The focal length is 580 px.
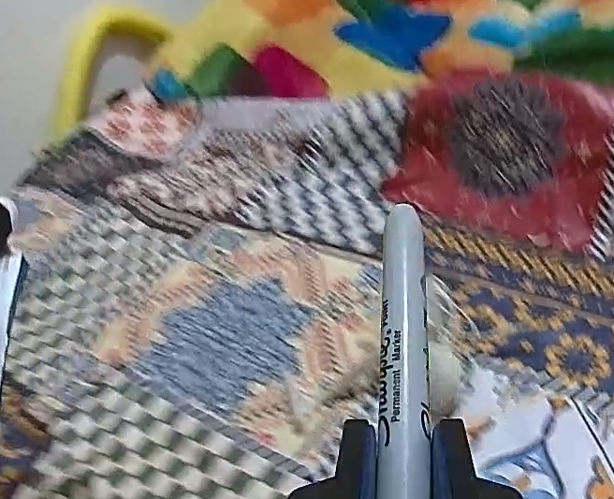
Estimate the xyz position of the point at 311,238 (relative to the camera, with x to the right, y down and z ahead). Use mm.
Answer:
(3, -10, 494)

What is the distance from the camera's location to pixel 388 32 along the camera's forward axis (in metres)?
0.766

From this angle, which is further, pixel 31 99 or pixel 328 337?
pixel 31 99

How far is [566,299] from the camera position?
0.374m

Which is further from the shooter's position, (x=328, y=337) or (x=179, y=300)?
(x=179, y=300)

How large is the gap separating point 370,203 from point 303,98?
261 mm

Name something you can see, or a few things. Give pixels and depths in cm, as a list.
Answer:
- grey marker [406,353]: 13.3 cm

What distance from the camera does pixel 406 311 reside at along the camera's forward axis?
139mm

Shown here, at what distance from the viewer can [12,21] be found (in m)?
1.175

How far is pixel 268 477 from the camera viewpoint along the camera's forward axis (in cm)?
32.3

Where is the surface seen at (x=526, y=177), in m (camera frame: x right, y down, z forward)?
(0.193, -0.067, 0.486)

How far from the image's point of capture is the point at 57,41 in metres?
1.292

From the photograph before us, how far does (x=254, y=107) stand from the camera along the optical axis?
29.66 inches

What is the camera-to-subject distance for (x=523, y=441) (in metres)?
0.299

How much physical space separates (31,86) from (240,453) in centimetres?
125.0

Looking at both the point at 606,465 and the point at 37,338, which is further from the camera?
the point at 37,338

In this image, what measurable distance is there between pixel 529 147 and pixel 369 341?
0.789 ft

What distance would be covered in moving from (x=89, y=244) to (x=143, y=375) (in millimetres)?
196
